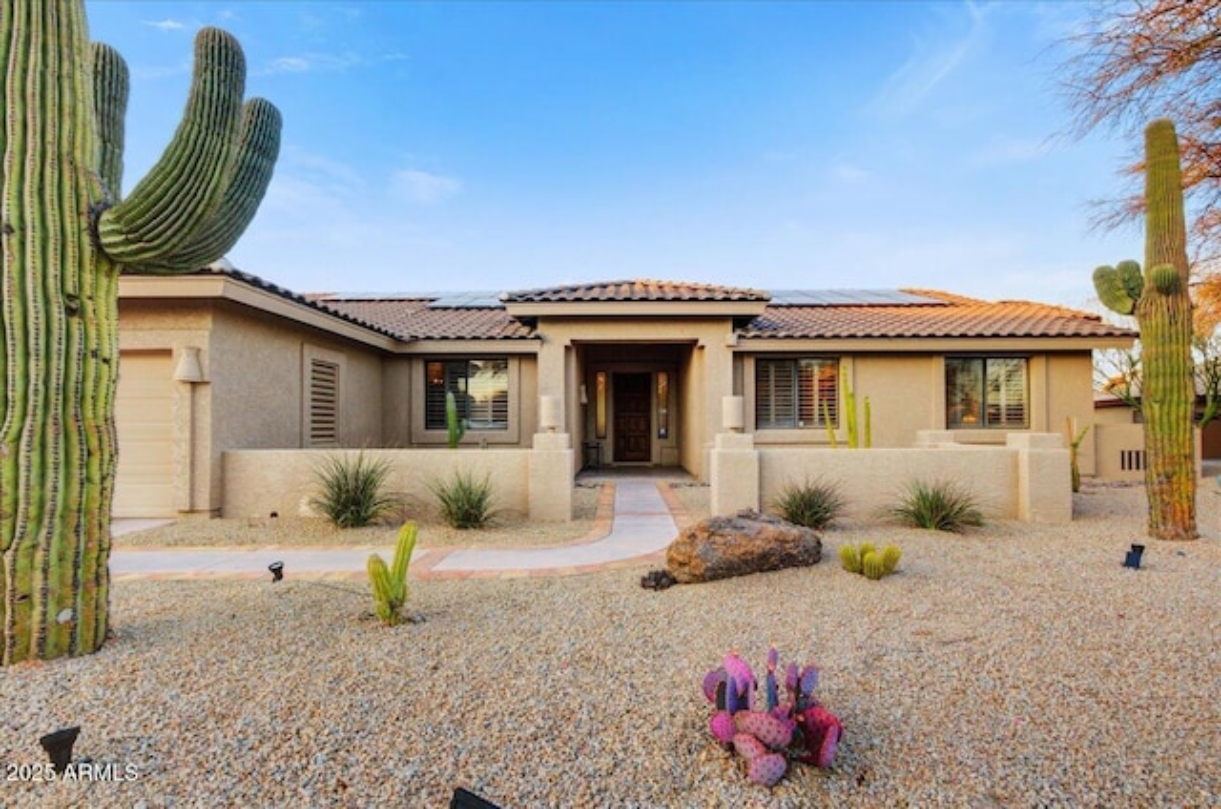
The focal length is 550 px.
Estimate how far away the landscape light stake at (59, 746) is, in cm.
235.9
